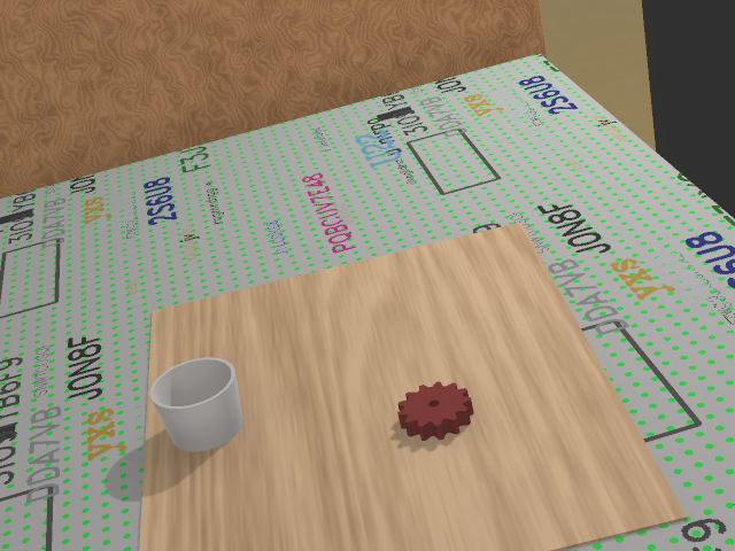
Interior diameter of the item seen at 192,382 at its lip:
4.9 cm
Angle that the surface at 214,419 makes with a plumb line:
7 deg
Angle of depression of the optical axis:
28 deg
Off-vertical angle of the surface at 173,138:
0 deg
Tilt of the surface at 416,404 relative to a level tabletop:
0 deg
